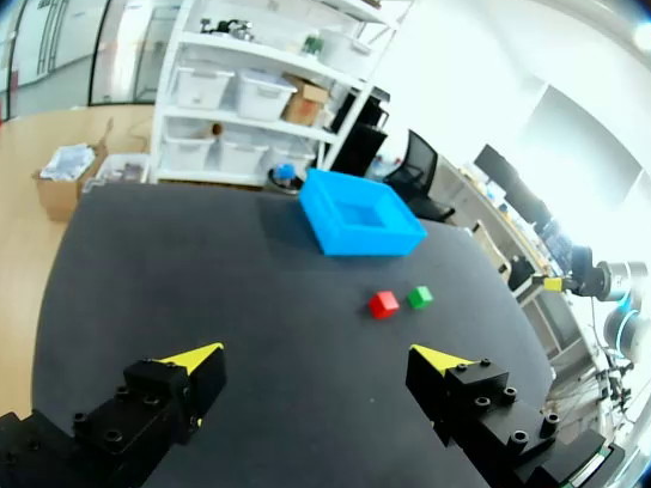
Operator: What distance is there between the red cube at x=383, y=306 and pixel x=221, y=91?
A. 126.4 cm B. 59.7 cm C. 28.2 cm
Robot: A
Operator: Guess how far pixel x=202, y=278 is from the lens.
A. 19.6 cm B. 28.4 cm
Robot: B
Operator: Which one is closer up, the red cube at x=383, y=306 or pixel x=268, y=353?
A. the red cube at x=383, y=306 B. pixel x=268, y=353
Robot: B
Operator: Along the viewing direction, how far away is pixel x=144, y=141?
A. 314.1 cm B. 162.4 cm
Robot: B
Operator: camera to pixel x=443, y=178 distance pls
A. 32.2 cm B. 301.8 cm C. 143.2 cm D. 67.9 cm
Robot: B
